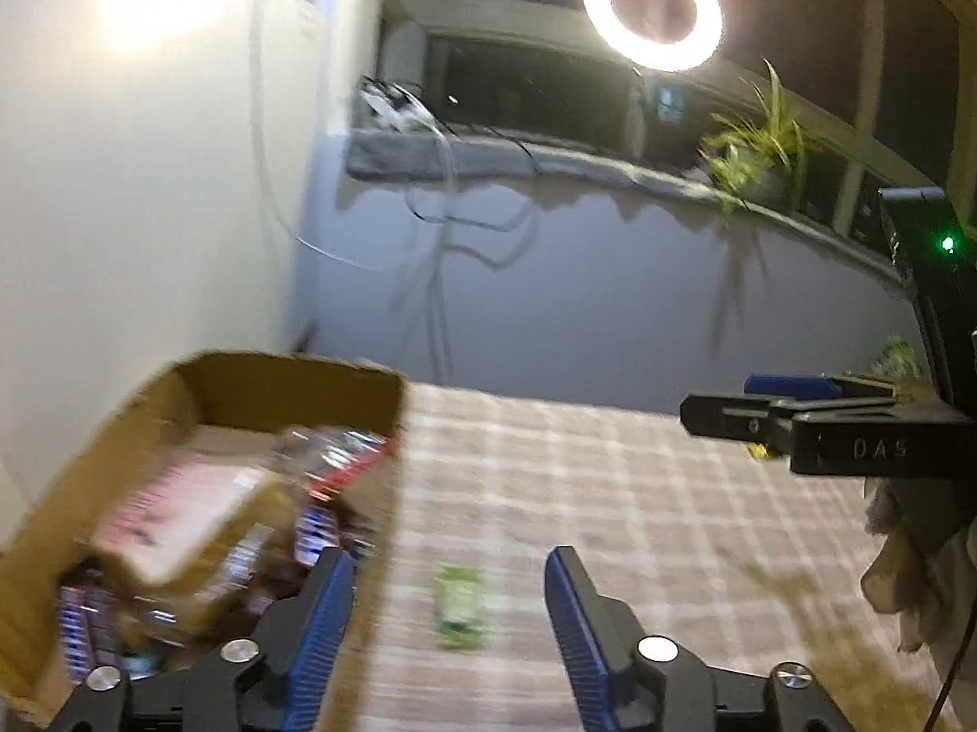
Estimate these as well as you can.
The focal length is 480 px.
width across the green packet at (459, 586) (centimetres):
2.5
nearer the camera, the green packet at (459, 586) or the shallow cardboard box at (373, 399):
green packet
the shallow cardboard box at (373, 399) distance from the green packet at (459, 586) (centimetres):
13.1
